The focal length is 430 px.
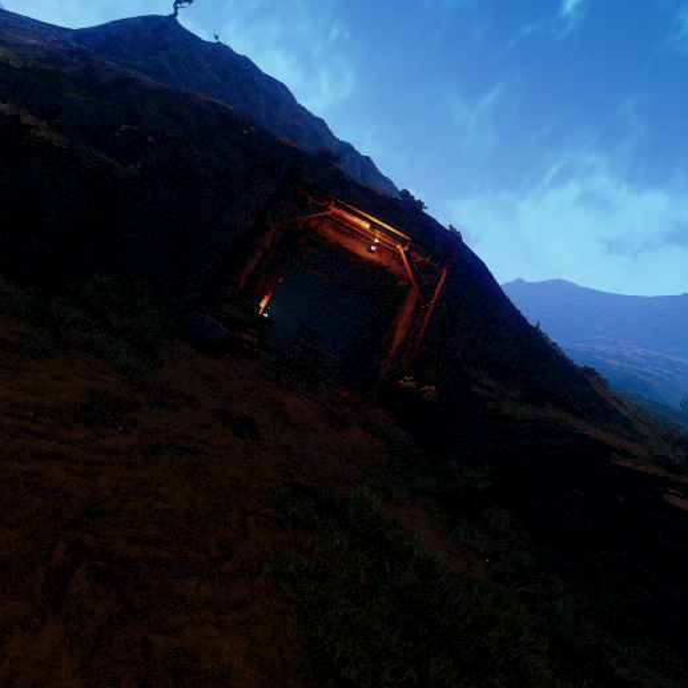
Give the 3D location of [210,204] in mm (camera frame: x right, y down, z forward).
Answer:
(-4069, -4295, 12694)

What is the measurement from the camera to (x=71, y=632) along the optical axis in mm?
1700

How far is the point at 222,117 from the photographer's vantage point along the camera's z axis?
15.8 meters

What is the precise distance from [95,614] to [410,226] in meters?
15.5

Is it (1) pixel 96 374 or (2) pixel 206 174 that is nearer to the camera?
(1) pixel 96 374

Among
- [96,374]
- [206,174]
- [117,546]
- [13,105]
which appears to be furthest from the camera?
[206,174]

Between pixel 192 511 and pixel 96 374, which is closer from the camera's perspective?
pixel 192 511

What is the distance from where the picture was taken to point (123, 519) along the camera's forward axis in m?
2.50

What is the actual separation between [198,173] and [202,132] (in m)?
2.97

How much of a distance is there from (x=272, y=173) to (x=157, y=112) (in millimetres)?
4976

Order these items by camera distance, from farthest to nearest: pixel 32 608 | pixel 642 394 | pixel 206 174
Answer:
1. pixel 642 394
2. pixel 206 174
3. pixel 32 608

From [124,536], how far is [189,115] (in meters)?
16.7

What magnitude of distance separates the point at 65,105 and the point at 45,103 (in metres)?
0.53

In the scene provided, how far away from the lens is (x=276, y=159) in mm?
14484

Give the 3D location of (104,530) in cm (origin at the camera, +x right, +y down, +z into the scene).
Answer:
(-128, 99, 233)

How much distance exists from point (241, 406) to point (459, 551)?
3591 millimetres

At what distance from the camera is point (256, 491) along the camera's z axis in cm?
382

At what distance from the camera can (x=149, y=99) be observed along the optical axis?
1505 cm

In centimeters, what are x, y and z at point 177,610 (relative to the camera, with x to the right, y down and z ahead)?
(-79, 126, 210)

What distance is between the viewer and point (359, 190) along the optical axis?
16.4 meters

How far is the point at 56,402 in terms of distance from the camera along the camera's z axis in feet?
11.5

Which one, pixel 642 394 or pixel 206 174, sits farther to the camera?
pixel 642 394

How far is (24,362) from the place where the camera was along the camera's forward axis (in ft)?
12.8
